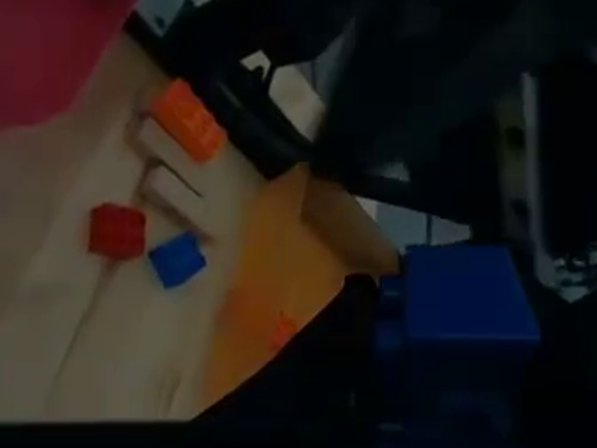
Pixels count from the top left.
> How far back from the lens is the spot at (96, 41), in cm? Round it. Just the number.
40
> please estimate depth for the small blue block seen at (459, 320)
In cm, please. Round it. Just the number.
8
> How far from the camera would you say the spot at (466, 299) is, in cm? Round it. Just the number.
8
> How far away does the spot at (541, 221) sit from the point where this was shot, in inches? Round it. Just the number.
6
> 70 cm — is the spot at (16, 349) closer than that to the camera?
yep
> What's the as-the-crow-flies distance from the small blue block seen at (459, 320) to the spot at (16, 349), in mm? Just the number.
340
